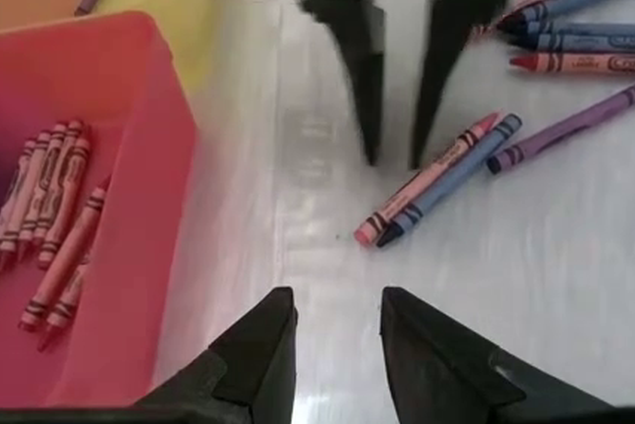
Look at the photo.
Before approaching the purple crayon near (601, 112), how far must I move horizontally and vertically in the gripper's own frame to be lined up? right: 133 mm; up: 31 mm
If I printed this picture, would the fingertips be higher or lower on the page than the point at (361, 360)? higher
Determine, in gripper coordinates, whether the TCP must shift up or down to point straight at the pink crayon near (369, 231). down
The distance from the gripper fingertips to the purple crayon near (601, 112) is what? approximately 190 mm
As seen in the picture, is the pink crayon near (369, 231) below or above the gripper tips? above
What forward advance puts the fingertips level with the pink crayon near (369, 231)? approximately 109 mm
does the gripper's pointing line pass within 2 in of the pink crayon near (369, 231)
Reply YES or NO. YES
